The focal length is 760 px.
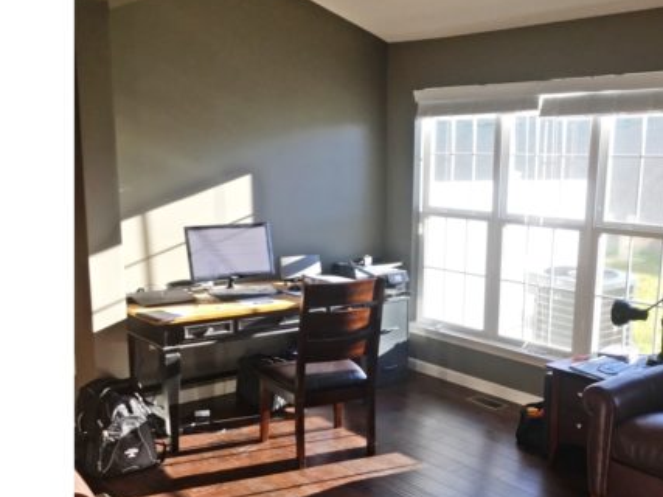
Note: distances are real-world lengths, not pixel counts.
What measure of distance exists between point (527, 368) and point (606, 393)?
1.41 metres

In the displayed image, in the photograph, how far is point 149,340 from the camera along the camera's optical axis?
11.7 feet

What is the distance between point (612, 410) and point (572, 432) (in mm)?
615

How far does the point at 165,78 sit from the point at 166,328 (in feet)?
4.27

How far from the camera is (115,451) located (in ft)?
10.8

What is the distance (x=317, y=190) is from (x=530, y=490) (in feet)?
7.28

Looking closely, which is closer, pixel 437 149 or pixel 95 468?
pixel 95 468

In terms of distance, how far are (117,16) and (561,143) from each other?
2286 millimetres

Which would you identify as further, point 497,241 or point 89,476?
point 497,241

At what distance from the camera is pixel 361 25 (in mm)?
4658

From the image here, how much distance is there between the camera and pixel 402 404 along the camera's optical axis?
420cm

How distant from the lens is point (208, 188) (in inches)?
163

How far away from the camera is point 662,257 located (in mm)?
3458

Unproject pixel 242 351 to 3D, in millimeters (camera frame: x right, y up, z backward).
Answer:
(-487, -579, -4328)

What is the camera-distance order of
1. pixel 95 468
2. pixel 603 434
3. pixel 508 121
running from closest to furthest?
1. pixel 603 434
2. pixel 95 468
3. pixel 508 121

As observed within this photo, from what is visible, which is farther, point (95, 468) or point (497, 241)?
point (497, 241)

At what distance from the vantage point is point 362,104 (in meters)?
4.76

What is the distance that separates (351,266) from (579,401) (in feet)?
5.63

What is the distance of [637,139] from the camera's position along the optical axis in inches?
138

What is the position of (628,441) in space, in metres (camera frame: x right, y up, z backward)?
(1.08, -0.71, -2.68)

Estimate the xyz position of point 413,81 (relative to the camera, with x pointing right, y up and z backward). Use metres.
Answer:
(0.52, 1.03, -4.67)

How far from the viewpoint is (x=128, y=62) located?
379 centimetres

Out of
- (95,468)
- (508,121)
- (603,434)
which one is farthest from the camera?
(508,121)
